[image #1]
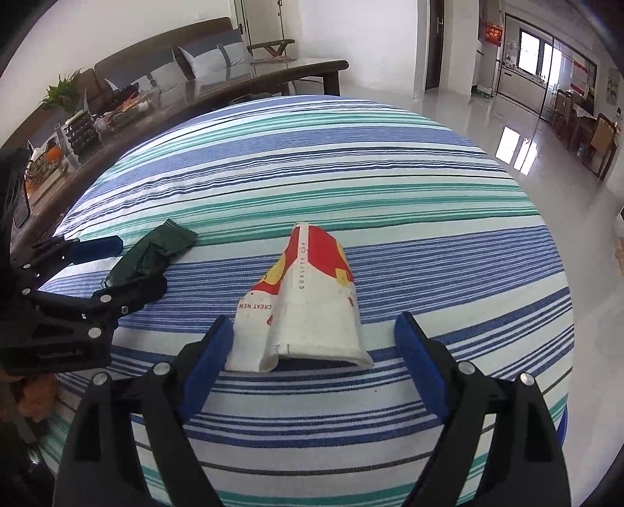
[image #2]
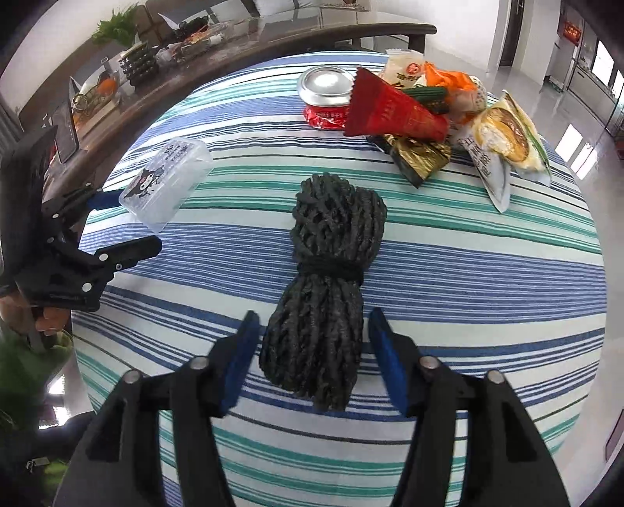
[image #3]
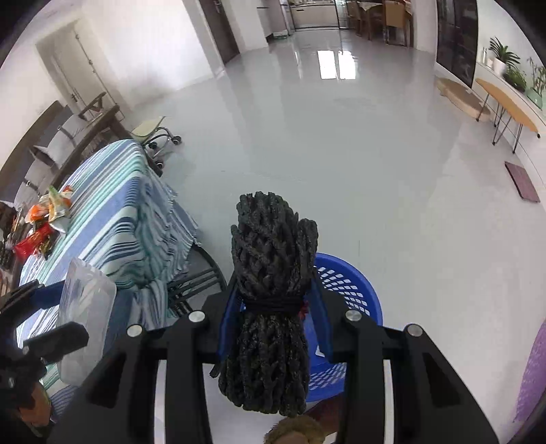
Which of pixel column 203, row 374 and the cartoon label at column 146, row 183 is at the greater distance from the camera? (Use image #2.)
The cartoon label at column 146, row 183

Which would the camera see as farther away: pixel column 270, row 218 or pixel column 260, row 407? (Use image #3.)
Pixel column 270, row 218

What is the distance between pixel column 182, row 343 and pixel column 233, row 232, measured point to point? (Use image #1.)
8.5 centimeters

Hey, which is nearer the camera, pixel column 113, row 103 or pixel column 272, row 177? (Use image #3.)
Pixel column 272, row 177

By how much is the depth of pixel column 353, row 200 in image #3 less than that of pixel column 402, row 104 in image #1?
99.2 centimeters

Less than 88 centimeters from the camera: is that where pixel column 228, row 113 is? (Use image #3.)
No

